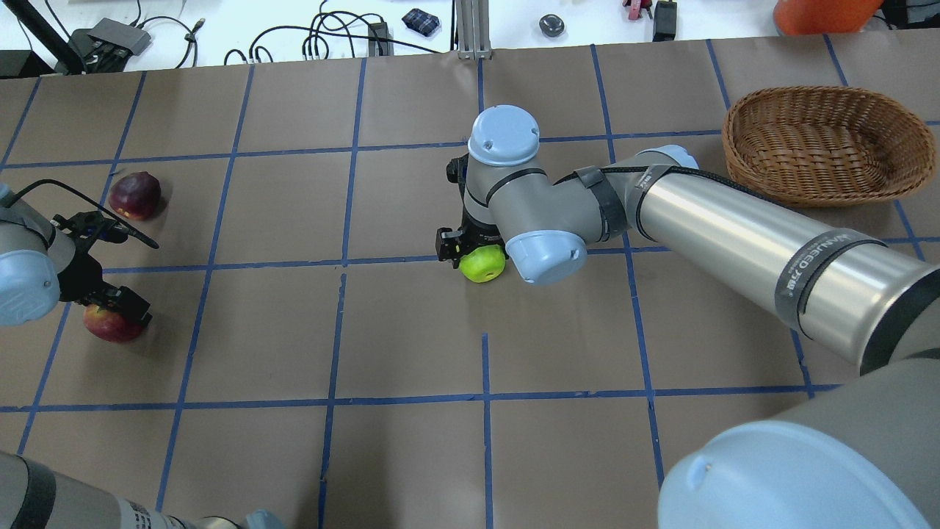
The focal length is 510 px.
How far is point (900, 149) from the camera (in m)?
0.890
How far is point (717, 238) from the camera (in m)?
0.414
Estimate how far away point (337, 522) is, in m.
0.723
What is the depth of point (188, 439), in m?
0.786
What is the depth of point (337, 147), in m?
1.000
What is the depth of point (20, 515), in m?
0.324
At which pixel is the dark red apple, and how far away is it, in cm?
(136, 195), 90.2 cm
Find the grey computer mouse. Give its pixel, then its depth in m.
(551, 25), 1.195 m
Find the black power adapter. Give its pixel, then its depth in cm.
(665, 12), 117.9 cm
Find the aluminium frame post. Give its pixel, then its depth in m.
(472, 17), 0.973 m
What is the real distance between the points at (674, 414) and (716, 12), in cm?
96.0
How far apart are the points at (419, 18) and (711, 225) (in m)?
1.015
